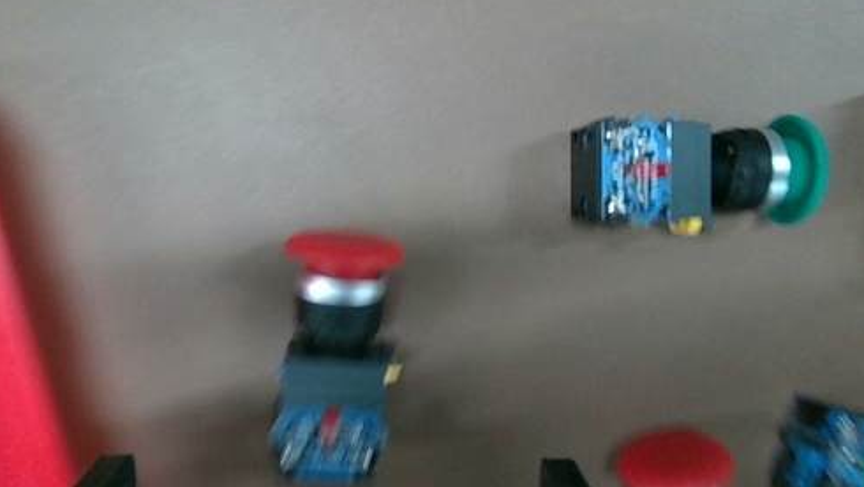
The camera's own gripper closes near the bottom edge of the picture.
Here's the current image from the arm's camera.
To touch the button at 339,357, the robot must shift its gripper 0.4 centimeters to the left, 1.0 centimeters up and 6.3 centimeters forward.
